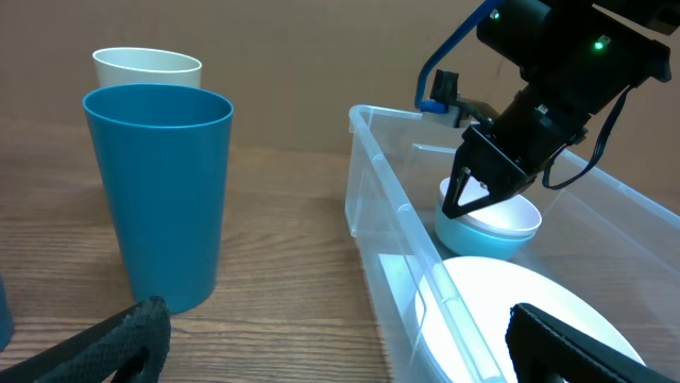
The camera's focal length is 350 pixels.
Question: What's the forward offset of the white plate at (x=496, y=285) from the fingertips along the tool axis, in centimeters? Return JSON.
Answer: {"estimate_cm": 19.4}

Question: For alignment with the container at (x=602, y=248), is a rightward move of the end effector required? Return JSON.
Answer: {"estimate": true}

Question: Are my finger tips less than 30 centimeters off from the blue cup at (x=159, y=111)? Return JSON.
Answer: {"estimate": true}

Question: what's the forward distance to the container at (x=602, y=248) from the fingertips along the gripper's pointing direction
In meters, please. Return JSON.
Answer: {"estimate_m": 0.246}

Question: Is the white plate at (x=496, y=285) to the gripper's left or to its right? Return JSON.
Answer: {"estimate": "right"}

